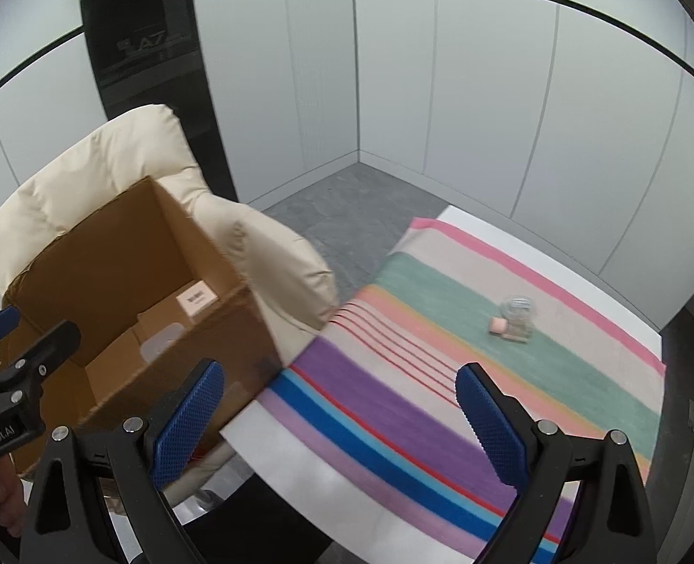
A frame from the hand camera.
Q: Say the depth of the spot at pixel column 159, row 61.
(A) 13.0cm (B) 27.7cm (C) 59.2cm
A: (C)
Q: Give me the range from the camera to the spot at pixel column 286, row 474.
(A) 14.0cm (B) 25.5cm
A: (B)
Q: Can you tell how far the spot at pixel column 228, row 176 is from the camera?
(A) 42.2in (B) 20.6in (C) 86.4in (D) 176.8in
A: (A)
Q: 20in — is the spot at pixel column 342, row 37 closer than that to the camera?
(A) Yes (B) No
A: (B)
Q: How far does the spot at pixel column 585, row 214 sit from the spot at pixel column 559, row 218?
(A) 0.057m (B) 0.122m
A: (B)
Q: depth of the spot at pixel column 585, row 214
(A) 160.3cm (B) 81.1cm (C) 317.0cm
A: (B)
